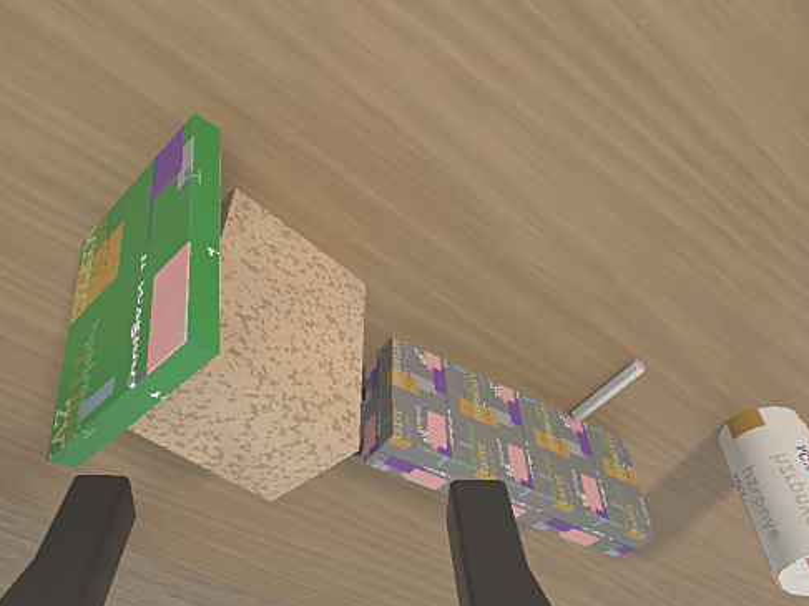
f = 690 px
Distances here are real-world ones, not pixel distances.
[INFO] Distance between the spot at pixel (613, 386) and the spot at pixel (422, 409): 116 mm
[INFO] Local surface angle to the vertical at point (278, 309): 0°
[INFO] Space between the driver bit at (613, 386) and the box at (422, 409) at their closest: 4 mm
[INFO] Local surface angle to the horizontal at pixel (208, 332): 90°
